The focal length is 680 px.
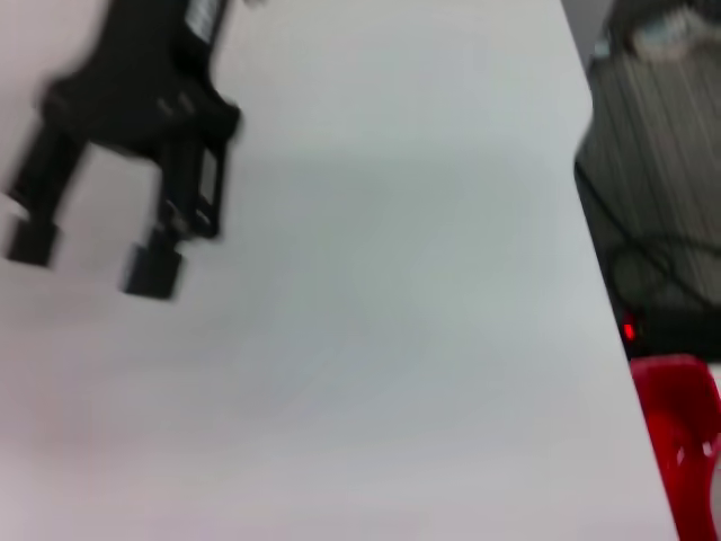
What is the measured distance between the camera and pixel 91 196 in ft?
1.34

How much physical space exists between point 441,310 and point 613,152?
1169mm

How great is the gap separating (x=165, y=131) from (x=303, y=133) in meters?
0.18

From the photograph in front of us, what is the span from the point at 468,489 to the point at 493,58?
27.6cm

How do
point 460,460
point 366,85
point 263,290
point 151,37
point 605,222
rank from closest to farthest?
point 151,37 < point 460,460 < point 263,290 < point 366,85 < point 605,222

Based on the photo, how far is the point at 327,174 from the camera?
410 millimetres

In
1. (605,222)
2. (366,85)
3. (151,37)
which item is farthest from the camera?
(605,222)

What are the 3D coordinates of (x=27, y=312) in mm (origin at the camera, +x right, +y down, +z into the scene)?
(-175, 21, 372)

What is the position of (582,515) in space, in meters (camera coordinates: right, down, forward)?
(0.104, 0.109, 0.313)

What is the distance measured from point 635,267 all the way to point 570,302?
100.5 centimetres

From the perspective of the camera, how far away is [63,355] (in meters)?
0.36

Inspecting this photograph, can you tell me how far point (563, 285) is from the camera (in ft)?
1.21

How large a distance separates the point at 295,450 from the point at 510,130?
0.23 meters

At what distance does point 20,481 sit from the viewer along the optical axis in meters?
0.33

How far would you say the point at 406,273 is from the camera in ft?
1.23

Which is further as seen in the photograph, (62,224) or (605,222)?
(605,222)

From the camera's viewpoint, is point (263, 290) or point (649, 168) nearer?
point (263, 290)

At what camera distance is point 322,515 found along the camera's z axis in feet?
1.04

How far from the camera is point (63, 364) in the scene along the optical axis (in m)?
0.36

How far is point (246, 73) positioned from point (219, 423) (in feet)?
0.77

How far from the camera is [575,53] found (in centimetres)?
44.9

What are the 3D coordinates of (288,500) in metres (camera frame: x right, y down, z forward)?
(-0.030, 0.105, 0.320)

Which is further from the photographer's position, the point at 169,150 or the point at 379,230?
the point at 379,230
